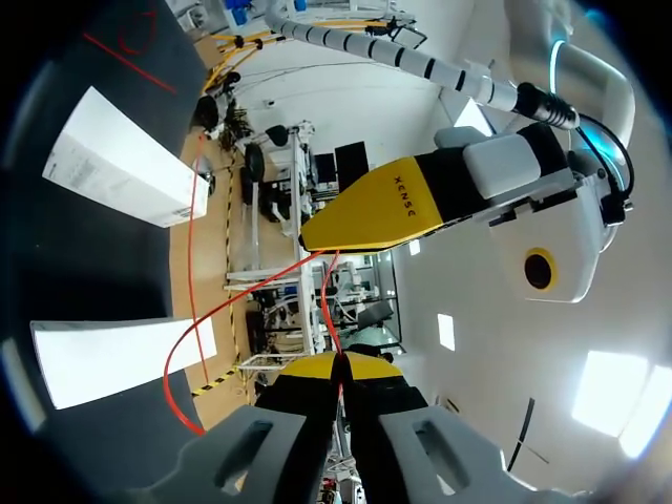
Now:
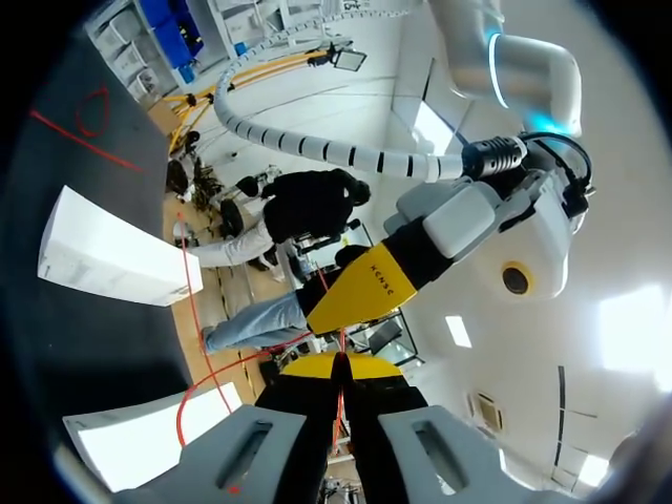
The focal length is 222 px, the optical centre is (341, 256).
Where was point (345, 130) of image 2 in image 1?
[388, 106]
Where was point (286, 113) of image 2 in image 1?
[332, 74]
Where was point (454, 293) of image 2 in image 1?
[452, 293]
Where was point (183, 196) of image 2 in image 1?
[210, 133]
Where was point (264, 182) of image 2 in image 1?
[294, 135]
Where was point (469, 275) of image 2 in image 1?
[472, 280]
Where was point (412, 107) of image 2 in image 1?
[459, 101]
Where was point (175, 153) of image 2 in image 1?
[212, 90]
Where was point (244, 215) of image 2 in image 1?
[267, 163]
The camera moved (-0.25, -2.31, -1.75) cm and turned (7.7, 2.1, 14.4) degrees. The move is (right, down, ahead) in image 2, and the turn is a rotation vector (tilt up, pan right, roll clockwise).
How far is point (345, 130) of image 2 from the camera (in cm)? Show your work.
Same point in image 1: (388, 106)
Lens distortion: too large to triangulate
Depth ~ 278.7 cm
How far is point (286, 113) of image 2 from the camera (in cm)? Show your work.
Same point in image 1: (332, 74)
Lens distortion: too large to triangulate
Depth ~ 213.6 cm
